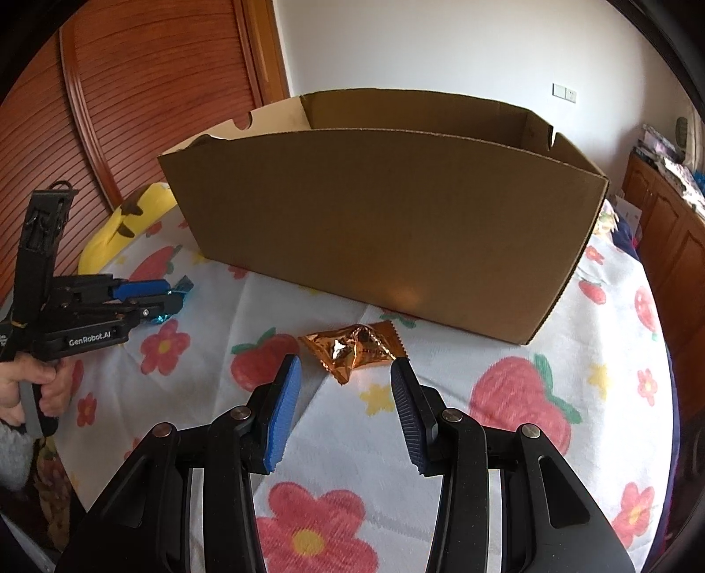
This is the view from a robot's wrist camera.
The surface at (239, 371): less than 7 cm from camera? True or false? False.
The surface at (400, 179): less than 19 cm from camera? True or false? True.
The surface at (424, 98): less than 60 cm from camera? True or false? True.
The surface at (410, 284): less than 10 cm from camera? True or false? False.
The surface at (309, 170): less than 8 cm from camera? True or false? False.
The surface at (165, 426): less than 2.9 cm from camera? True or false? False.
